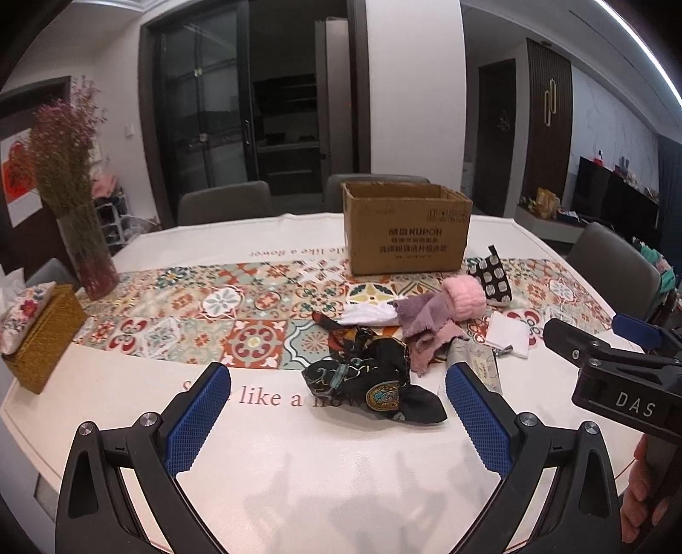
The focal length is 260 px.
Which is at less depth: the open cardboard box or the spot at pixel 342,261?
The open cardboard box

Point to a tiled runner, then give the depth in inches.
192,315, 17 inches

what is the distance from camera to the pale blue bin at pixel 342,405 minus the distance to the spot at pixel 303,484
I can't spot any pale blue bin.

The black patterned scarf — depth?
10 inches

